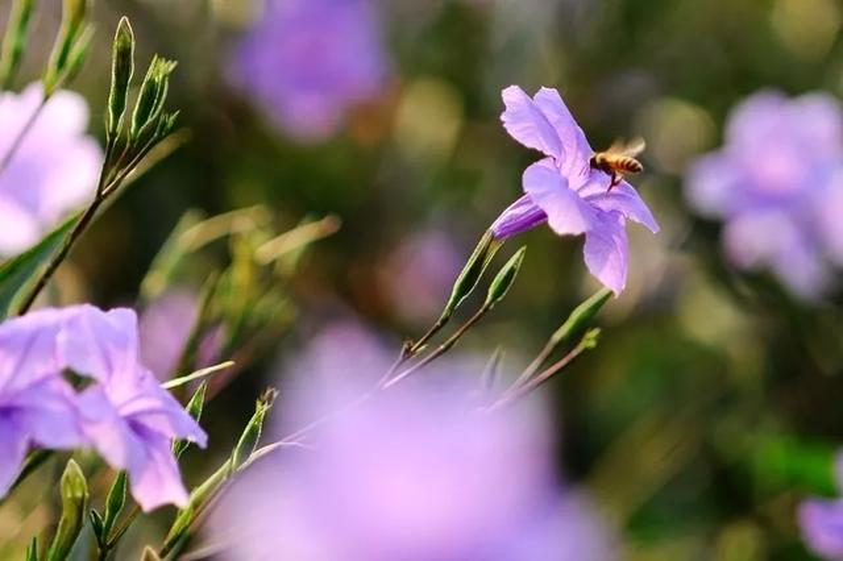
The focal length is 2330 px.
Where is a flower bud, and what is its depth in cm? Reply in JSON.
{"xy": [120, 75], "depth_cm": 45.0}
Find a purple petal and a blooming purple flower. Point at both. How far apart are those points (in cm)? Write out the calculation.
Purple petal: pixel (565, 133), depth ≈ 46.9 cm
Blooming purple flower: pixel (568, 186), depth ≈ 45.6 cm
Difference in the image plane ≈ 1.1 cm
Depth difference = 46.9 - 45.6 = 1.3 cm
Total distance = √(difference in the image plane² + depth difference²) = √(1.1² + 1.3²) = 1.7 cm
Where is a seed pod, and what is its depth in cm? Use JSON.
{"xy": [505, 278], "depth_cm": 46.0}
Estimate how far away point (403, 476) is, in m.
0.385
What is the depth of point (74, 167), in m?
0.575
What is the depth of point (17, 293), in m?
0.477
